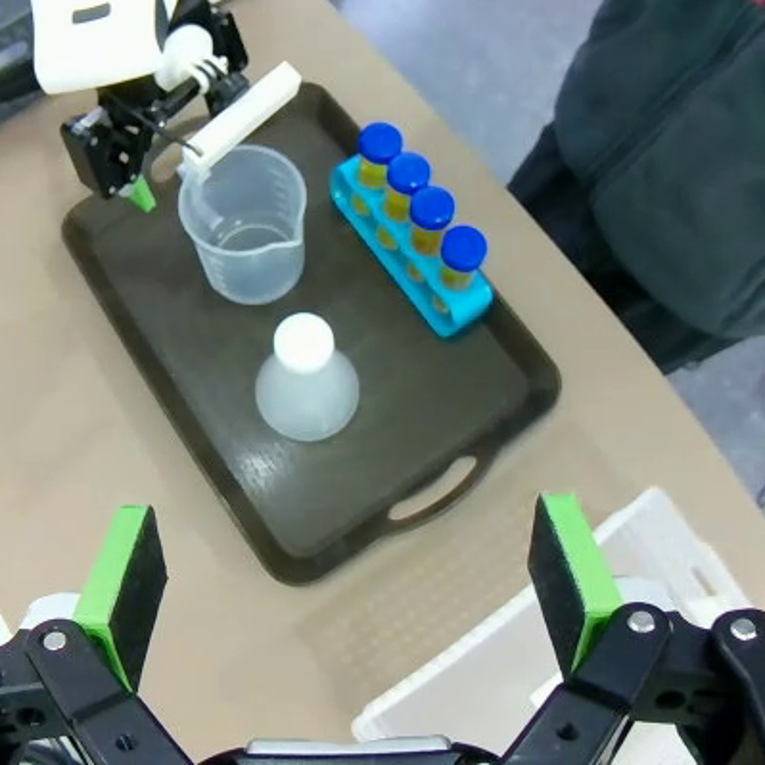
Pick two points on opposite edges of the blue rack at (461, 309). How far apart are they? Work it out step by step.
True size ≈ 17.2 cm
Opposite edges: (344, 163), (472, 320)
Size in pixels = √((472 − 344)² + (320 − 163)²) = 203 px
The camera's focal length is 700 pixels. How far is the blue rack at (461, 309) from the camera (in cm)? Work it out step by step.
Depth = focal length × true size ÷ size in pixels = 700 × 17.2 ÷ 203 = 59.3 cm
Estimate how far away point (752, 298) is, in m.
0.573
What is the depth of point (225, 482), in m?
0.534
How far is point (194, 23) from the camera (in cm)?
37.6
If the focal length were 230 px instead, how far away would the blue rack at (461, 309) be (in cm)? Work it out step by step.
Depth = focal length × true size ÷ size in pixels = 230 × 17.2 ÷ 203 = 19.5 cm
